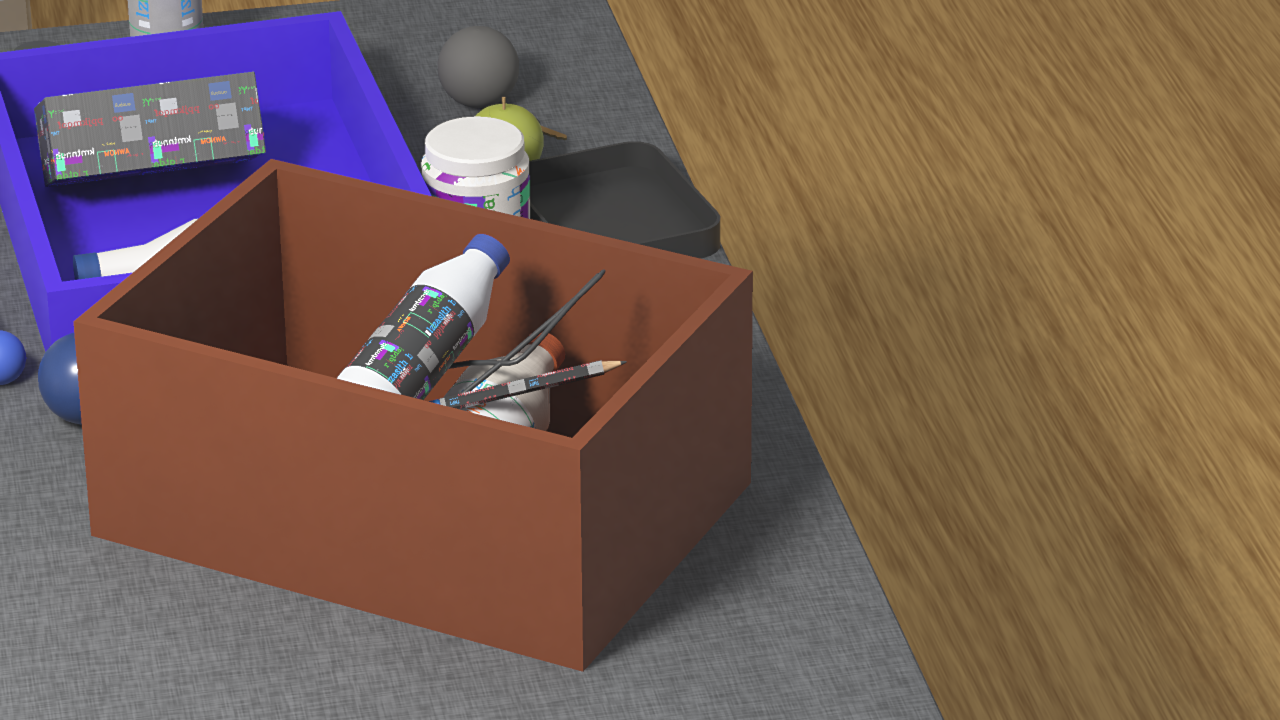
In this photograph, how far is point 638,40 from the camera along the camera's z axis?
5404mm

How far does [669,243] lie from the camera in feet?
10.817

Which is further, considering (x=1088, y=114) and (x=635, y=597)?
(x=1088, y=114)

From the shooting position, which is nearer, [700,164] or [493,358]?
[493,358]

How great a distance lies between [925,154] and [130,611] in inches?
93.43

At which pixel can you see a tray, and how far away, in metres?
(625,198), 3.394 metres

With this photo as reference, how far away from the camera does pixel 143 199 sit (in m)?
3.397

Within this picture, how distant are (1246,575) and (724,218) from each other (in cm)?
91.4

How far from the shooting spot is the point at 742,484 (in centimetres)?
302.0

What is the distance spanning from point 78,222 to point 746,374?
649 millimetres

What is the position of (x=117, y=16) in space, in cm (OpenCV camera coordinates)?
(-66.1, -43.4, 547.1)

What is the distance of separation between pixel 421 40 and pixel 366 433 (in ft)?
2.895

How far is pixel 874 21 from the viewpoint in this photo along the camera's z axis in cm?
544.7

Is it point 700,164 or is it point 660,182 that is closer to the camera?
point 660,182

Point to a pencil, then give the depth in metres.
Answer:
[529, 384], 2.904 metres

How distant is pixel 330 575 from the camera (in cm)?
289.5

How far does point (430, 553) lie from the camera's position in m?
2.846

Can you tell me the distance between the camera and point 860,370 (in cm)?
469.8

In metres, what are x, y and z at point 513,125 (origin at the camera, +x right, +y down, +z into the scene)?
(-0.097, -0.179, 3.304)
